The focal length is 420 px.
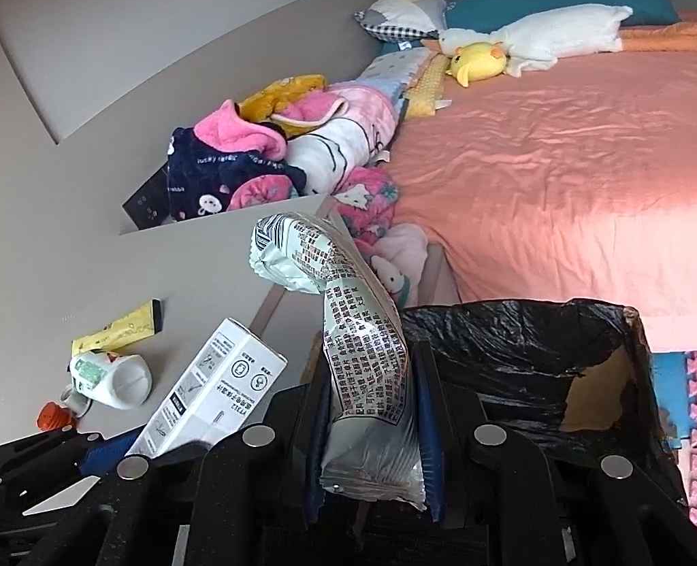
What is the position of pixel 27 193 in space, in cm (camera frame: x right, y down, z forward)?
(-55.8, -14.0, 55.3)

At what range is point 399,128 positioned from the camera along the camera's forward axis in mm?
1191

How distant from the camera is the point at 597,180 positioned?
71.1 cm

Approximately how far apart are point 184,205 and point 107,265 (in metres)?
0.196

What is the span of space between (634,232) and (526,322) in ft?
1.575

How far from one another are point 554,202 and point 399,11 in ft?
4.342

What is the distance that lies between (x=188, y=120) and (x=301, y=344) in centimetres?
70.0

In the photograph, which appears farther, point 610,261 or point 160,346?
point 610,261

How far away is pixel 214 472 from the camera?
70 millimetres

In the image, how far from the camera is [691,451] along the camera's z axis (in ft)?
2.087

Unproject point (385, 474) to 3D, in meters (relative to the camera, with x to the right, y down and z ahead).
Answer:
(0.009, 0.050, 0.100)

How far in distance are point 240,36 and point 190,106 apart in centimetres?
31.3

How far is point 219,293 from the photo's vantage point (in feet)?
1.359

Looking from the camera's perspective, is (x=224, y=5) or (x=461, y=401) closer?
(x=461, y=401)

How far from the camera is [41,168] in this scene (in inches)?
22.59

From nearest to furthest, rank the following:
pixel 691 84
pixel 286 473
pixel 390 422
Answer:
pixel 286 473, pixel 390 422, pixel 691 84

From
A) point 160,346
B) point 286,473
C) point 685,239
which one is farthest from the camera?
point 685,239

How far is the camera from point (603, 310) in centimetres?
30.0

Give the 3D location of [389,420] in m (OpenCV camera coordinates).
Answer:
(0.010, 0.035, 0.102)

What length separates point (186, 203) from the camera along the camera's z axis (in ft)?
2.465

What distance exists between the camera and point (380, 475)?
10.0 cm

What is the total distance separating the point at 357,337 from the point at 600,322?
286 mm
